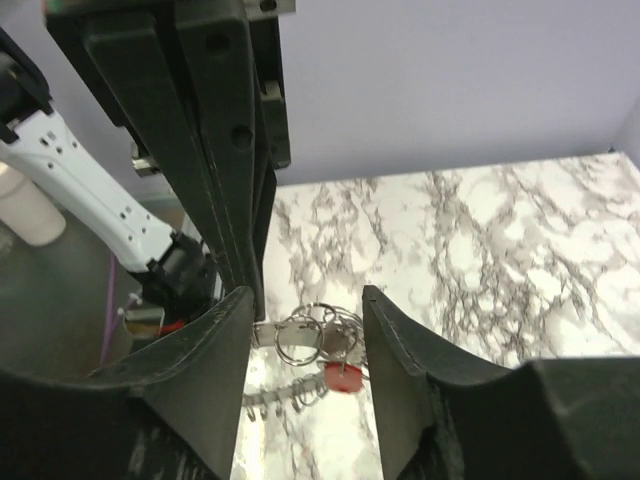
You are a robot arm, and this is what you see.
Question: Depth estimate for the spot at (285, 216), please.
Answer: Looks like 71.9 centimeters.

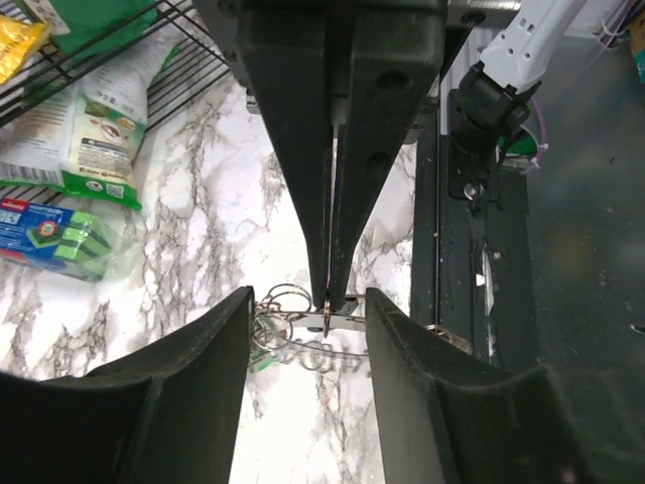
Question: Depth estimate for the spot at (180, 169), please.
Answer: Looks like 56.6 centimeters.

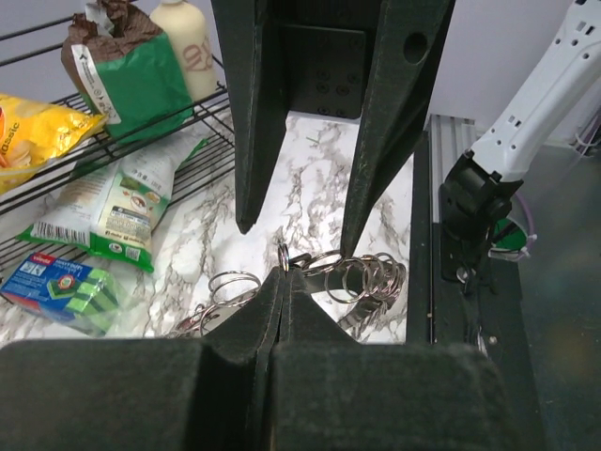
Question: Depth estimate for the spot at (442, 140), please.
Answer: Looks like 74.8 centimeters.

